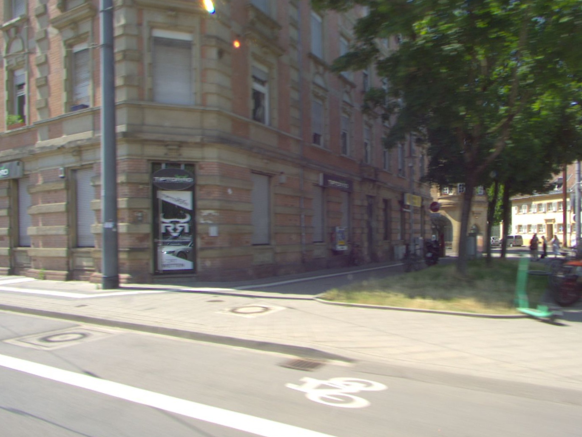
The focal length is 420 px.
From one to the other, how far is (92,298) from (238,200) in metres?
5.07

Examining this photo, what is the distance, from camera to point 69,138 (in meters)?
13.7

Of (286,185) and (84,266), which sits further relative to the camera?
(286,185)

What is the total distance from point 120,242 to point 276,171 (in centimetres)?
551

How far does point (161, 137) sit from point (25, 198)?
7.13 m

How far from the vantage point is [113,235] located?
443 inches

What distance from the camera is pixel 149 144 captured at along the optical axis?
40.5 feet

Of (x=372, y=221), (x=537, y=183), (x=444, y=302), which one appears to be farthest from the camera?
(x=372, y=221)

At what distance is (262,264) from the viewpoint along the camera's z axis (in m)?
14.6

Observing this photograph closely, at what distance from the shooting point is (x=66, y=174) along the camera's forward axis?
13.9 m

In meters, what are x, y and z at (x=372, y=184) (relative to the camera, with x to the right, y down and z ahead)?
(4.36, -1.74, 21.90)

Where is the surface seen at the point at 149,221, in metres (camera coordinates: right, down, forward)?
(-3.95, 0.11, 12.29)

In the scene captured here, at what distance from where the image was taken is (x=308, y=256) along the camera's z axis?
16936 millimetres

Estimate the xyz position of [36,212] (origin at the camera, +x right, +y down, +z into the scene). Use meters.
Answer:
(-8.48, -0.16, 15.07)

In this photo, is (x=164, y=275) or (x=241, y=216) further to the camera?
(x=241, y=216)

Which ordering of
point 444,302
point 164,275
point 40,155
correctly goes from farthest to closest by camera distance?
point 40,155, point 164,275, point 444,302

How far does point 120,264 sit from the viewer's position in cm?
1232

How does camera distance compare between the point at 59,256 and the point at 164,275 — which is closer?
the point at 164,275

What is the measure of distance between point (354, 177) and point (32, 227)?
13.0 m

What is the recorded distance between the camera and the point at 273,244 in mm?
14975

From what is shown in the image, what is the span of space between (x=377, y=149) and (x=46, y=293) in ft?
57.1

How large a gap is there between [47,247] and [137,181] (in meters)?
4.48

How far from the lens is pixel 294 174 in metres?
16.1
